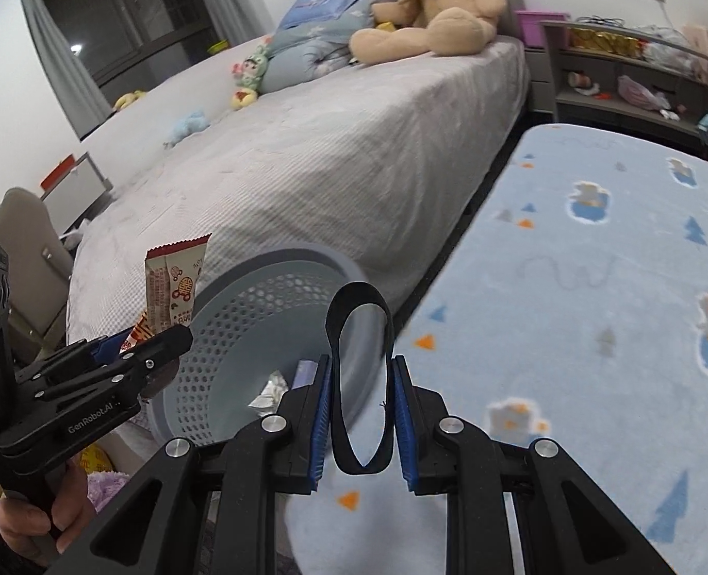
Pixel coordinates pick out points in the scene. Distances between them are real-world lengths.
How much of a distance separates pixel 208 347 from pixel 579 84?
1522 mm

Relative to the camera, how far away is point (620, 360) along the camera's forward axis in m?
0.17

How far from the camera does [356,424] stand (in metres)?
0.22

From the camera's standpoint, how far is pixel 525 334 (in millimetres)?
217

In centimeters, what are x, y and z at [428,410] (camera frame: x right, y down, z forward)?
(2.1, 3.6, 8.6)

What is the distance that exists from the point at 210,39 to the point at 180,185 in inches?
93.00

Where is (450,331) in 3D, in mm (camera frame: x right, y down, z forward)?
(77, 35, 244)

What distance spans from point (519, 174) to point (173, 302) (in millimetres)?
403

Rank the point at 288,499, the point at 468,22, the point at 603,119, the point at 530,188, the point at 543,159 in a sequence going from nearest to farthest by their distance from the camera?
the point at 288,499
the point at 530,188
the point at 543,159
the point at 468,22
the point at 603,119

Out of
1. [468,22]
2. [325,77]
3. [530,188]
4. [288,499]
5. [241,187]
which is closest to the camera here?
[288,499]

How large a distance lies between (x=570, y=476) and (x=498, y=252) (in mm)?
259

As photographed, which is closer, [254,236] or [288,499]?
[288,499]

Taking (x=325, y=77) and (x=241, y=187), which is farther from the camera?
(x=325, y=77)

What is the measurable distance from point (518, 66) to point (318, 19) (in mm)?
1012

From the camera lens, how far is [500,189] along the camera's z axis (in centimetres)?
34.3

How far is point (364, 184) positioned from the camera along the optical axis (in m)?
0.54

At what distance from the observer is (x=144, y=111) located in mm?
1262

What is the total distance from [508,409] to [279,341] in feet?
1.10

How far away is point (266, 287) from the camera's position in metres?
0.40

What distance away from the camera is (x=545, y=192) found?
314 millimetres

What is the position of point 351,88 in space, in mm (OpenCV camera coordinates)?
(-10, -526, 722)

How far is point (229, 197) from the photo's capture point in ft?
1.42

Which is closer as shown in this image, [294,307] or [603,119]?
[294,307]
